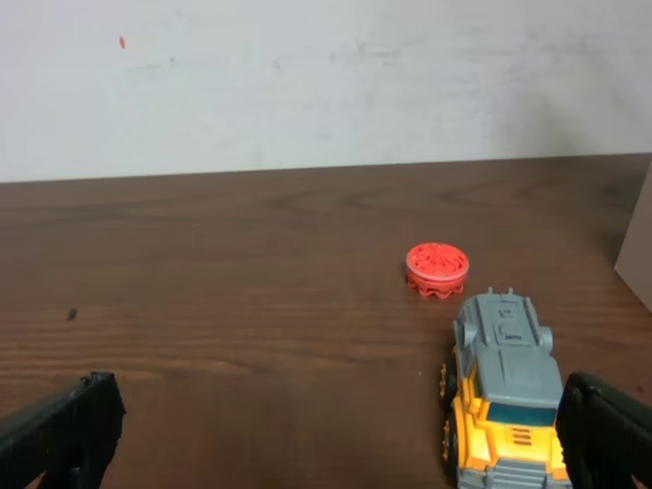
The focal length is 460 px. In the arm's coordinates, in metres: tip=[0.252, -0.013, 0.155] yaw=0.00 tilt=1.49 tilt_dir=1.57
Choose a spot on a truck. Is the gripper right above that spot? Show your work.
Truck: at (500, 380)
Where the gripper would land: below the image
Error right in the image ~ 0.081 m
Error up in the image ~ 0.092 m
Image right, in the arm's axes = (cos(yaw), sin(yaw)) = (cos(0.00), sin(0.00)) = (1.000, 0.000)
Image up, in the arm's axes = (-sin(yaw), cos(yaw)) = (0.000, 1.000)
Move = error right * image right + error up * image up = 0.081 * (1.000, 0.000) + 0.092 * (0.000, 1.000) = (0.081, 0.092) m
New position = tip + move = (0.252, -0.013) + (0.081, 0.092) = (0.333, 0.079) m
Distance to move = sqrt(0.081**2 + 0.092**2) = 0.123 m
Lined up (within 0.02 m)? 0.123 >= 0.02, so no
